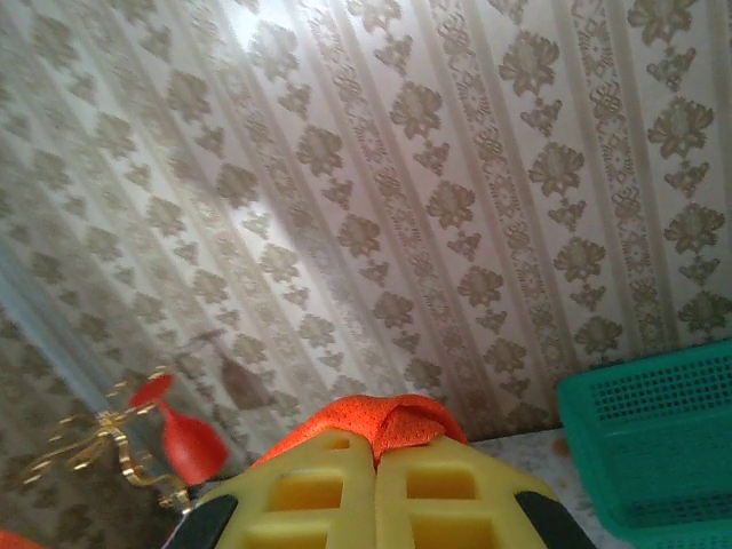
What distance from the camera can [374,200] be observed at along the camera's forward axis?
0.63 metres

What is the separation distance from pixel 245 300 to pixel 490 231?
1.352ft

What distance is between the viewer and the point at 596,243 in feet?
1.98

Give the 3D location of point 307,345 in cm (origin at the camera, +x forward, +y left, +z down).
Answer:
(77.5, 10.8, 12.4)

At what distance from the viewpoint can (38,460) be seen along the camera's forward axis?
759 millimetres

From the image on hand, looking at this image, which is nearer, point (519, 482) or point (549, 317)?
point (519, 482)

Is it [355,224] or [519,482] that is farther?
[355,224]

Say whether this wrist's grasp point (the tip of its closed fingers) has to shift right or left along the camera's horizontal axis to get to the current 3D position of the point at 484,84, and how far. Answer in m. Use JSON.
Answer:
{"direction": "right", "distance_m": 0.137}

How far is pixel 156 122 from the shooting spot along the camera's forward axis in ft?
2.07

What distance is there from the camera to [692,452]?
0.61 metres

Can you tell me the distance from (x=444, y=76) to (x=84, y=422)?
0.91 metres

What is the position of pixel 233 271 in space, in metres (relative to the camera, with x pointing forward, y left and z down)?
(0.729, 0.221, -0.004)

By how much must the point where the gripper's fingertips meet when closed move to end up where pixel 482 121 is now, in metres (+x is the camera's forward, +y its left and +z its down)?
(0.463, -0.140, -0.226)

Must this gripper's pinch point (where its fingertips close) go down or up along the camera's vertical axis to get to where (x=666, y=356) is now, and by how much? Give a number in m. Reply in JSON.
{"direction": "down", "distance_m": 0.084}

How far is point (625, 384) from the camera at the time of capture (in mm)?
666

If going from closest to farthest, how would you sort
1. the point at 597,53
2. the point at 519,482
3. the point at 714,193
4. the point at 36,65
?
the point at 519,482
the point at 597,53
the point at 714,193
the point at 36,65

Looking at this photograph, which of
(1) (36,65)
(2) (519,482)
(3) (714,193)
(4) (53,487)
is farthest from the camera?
(4) (53,487)

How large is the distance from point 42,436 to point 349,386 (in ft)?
1.84

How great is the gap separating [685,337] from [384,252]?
457mm

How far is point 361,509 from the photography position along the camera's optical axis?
60 mm

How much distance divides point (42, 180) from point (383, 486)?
2.777ft

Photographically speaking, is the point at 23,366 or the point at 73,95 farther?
the point at 23,366

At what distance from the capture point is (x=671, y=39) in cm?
48.1

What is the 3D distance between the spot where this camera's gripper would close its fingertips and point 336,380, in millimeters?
726

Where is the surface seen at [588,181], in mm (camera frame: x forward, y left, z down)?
(567, -280, -119)

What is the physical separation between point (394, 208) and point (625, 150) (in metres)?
0.30

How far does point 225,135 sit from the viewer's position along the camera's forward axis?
0.62 metres
